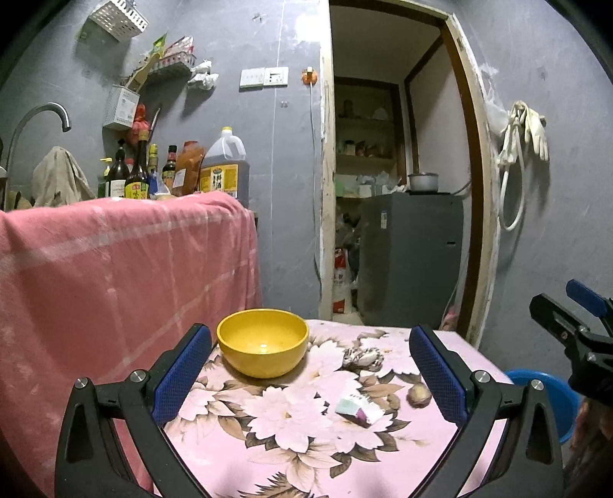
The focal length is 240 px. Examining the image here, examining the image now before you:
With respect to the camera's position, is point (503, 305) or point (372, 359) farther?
point (503, 305)

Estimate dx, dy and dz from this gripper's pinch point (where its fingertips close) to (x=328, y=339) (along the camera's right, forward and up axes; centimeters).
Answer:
(3.6, 24.9, -10.2)

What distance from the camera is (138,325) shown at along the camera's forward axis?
0.167 meters

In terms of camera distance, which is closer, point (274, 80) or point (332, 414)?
point (332, 414)

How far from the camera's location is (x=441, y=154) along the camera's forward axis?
4.340ft

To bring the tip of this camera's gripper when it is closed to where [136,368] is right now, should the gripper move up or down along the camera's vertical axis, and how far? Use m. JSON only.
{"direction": "down", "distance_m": 0.067}

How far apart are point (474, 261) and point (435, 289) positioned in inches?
13.88

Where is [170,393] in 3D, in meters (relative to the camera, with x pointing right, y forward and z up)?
(-0.049, 0.064, -0.048)

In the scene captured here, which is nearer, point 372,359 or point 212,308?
point 372,359

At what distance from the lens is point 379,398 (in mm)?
262

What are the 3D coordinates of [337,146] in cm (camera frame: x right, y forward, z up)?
(25.8, 189.1, 98.6)

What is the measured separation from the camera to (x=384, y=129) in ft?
6.083

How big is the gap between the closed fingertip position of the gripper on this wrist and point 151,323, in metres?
0.167

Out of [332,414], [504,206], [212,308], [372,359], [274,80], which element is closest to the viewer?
[332,414]

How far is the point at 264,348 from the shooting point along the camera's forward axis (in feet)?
1.225

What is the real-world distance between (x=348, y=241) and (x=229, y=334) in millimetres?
1454

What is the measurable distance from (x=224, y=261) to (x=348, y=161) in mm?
1842

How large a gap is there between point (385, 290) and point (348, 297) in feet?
1.812

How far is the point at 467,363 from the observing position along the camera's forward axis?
0.926ft

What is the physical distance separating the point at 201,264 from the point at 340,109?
2082 mm

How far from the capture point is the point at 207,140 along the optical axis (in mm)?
679

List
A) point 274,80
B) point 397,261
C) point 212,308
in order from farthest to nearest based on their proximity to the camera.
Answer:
1. point 397,261
2. point 274,80
3. point 212,308

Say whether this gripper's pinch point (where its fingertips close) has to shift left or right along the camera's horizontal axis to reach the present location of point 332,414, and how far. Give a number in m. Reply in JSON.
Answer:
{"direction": "right", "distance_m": 0.030}

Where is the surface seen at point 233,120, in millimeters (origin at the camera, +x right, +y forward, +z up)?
(-250, 670, 468)

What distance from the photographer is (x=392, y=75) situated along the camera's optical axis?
5.178 feet

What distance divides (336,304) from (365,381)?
1414mm

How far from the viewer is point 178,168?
1.936 ft
